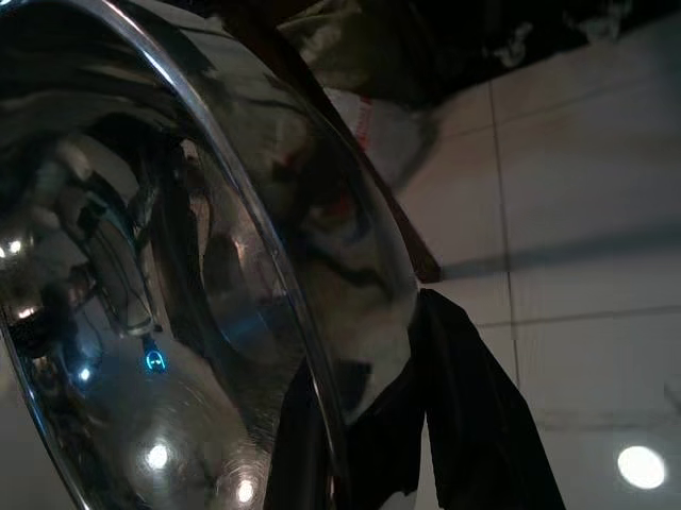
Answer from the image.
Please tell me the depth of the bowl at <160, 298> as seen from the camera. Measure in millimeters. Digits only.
173
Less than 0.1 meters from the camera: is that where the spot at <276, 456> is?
yes
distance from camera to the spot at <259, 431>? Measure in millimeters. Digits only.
158
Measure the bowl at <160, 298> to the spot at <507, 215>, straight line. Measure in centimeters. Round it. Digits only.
88
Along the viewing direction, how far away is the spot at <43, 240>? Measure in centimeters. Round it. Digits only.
17
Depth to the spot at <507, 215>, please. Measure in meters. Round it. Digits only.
0.93
